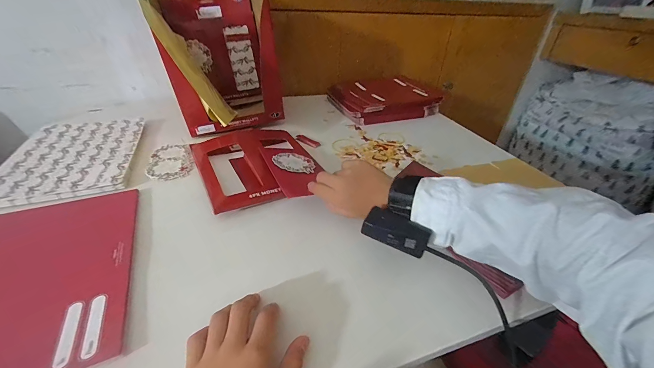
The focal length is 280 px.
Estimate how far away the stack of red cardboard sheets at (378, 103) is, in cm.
77.6
